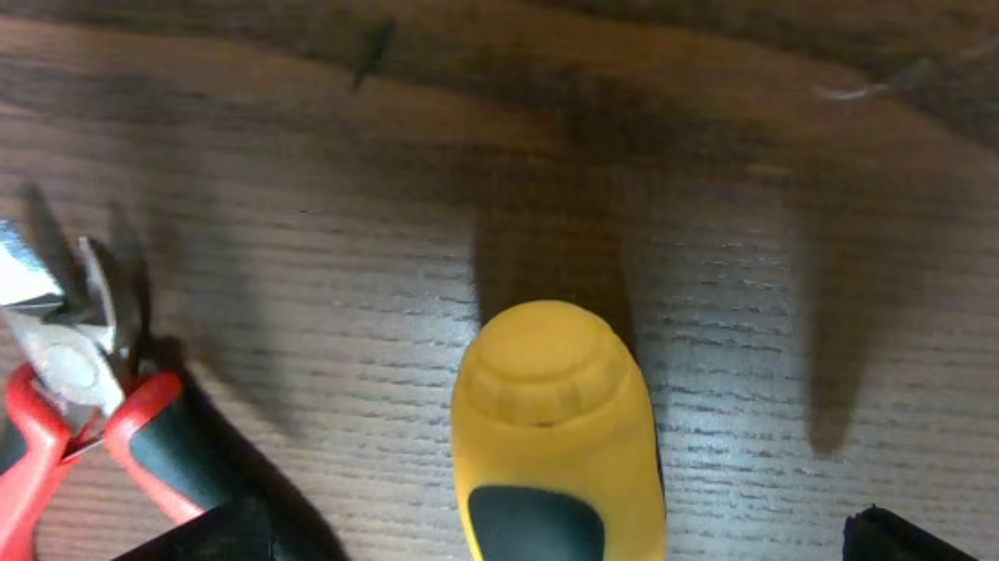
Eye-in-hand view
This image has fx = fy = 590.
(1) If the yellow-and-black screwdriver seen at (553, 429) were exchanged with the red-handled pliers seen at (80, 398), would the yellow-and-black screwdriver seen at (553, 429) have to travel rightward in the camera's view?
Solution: no
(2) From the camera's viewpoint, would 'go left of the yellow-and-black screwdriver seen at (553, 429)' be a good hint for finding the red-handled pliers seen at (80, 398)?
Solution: yes
